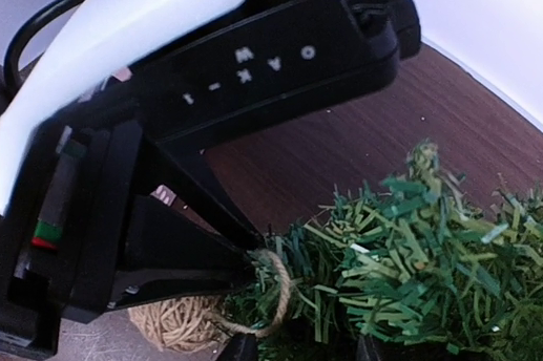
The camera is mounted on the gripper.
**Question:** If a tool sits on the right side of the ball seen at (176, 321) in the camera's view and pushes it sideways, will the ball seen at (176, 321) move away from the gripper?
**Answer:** Yes.

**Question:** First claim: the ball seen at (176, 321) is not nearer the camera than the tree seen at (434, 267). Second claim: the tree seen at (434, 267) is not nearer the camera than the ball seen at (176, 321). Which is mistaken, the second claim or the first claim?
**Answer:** The second claim.

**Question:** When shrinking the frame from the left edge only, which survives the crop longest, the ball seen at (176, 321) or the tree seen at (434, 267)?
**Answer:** The tree.

